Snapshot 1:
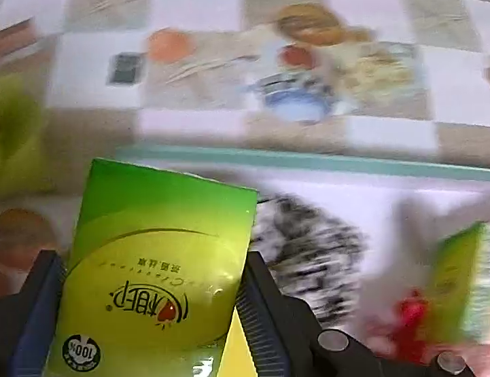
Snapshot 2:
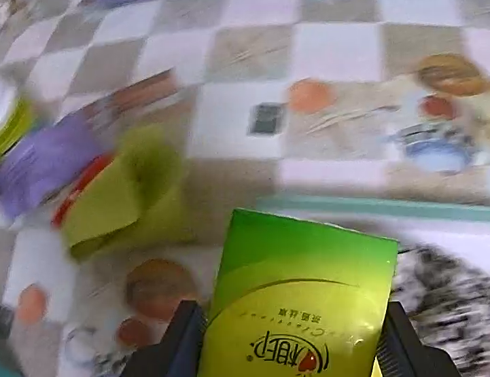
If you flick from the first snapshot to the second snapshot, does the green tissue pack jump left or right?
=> right
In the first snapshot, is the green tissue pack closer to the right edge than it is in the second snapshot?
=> no
